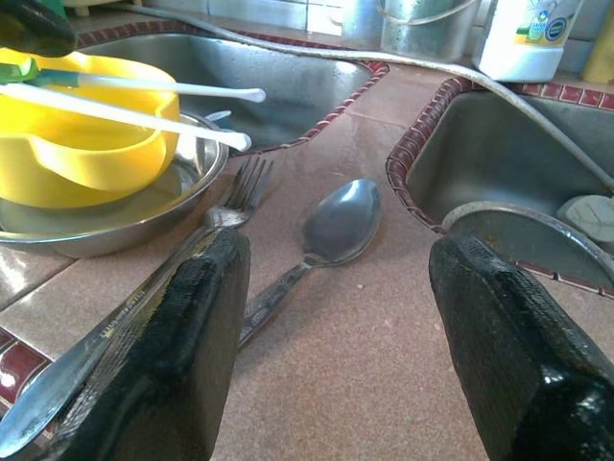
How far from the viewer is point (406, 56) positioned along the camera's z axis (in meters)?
0.453

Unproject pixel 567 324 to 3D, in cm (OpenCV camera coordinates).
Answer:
(4.3, 1.6, 6.3)

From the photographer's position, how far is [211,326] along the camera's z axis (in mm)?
66

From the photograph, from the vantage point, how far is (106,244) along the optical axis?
0.175 metres

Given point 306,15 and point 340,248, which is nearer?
point 340,248

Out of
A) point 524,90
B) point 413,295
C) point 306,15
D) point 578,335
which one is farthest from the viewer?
point 306,15

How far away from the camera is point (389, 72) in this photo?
44.9 centimetres

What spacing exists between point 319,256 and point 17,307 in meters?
0.136

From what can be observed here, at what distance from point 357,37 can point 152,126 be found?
0.424 meters

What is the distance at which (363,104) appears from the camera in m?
0.369

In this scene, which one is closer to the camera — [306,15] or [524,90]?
[524,90]

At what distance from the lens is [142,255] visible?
7.59 inches

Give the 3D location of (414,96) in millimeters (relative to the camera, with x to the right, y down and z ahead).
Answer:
(108, -128, 389)

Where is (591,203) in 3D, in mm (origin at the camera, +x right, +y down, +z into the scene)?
(329, -24, 445)

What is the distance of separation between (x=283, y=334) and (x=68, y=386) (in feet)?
0.260

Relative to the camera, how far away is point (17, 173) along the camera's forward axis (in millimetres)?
162

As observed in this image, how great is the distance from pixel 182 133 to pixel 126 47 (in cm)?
51.8

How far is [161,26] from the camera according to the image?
610 millimetres

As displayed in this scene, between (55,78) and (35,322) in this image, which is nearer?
(35,322)

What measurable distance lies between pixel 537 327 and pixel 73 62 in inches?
10.62

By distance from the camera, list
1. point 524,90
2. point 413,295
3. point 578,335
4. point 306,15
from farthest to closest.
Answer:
point 306,15, point 524,90, point 413,295, point 578,335

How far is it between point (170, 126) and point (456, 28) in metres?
0.381

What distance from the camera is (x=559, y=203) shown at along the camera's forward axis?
1.553 ft
